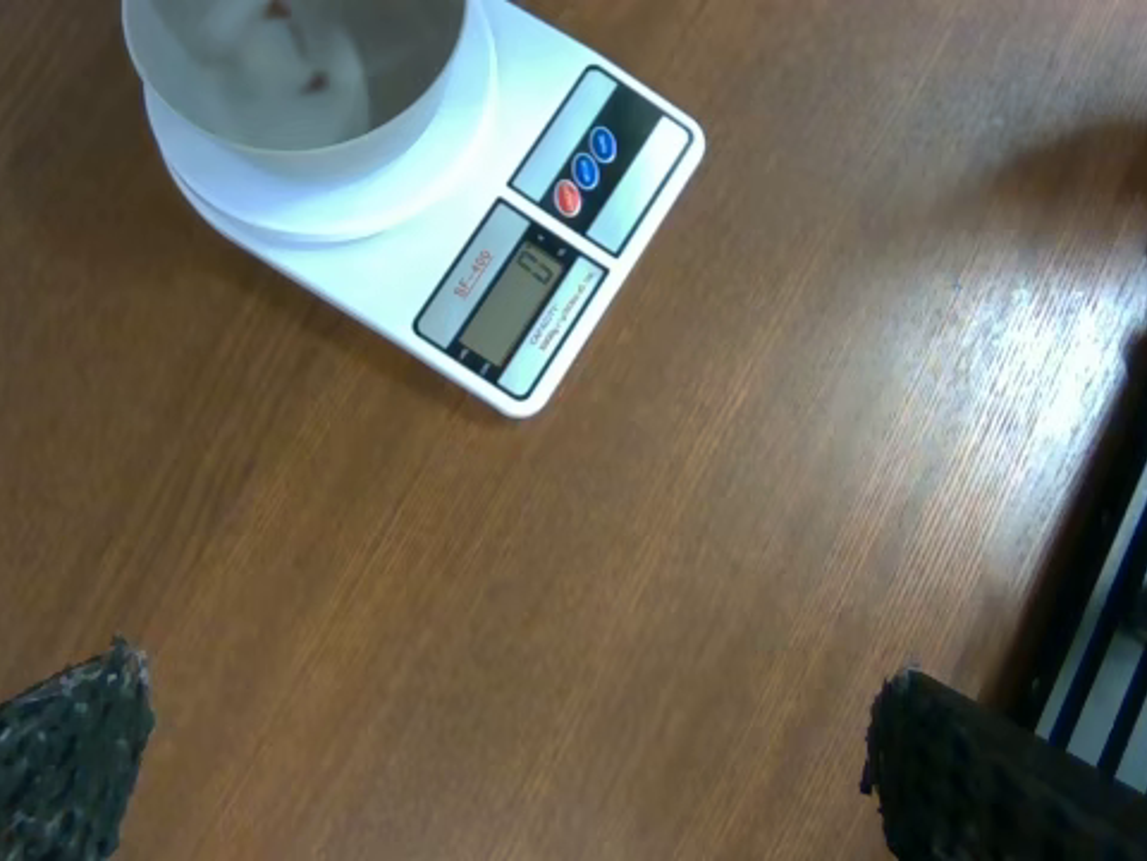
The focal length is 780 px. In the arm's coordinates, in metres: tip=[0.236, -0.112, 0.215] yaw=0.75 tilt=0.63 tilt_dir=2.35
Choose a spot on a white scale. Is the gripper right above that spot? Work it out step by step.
White scale: at (469, 247)
Going straight down, the gripper lands at: (529, 610)
Error right in the image ≈ -0.026 m
Error up in the image ≈ 0.147 m
Image right, in the arm's axes = (cos(yaw), sin(yaw)) = (cos(0.75), sin(0.75)) = (0.732, 0.682)
Image up, in the arm's axes = (-sin(yaw), cos(yaw)) = (-0.682, 0.732)
Move = error right × image right + error up × image up = -0.026 × (0.732, 0.682) + 0.147 × (-0.682, 0.732) = (-0.119, 0.090) m
New position = tip + move = (0.236, -0.112) + (-0.119, 0.090) = (0.117, -0.022) m
Distance to move = √((-0.119)² + 0.090²) = 0.149 m
Lined up (within 0.02 m)? 0.149 ≥ 0.02, so no
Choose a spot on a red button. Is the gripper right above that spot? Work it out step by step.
Red button: at (565, 192)
Going straight down, the gripper lands at: (529, 610)
Error right in the image ≈ 0.014 m
Error up in the image ≈ 0.174 m
Image right, in the arm's axes = (cos(yaw), sin(yaw)) = (cos(0.75), sin(0.75)) = (0.732, 0.682)
Image up, in the arm's axes = (-sin(yaw), cos(yaw)) = (-0.682, 0.732)
Move = error right × image right + error up × image up = 0.014 × (0.732, 0.682) + 0.174 × (-0.682, 0.732) = (-0.108, 0.137) m
New position = tip + move = (0.236, -0.112) + (-0.108, 0.137) = (0.128, 0.025) m
Distance to move = √((-0.108)² + 0.137²) = 0.174 m
Lined up (within 0.02 m)? 0.174 ≥ 0.02, so no
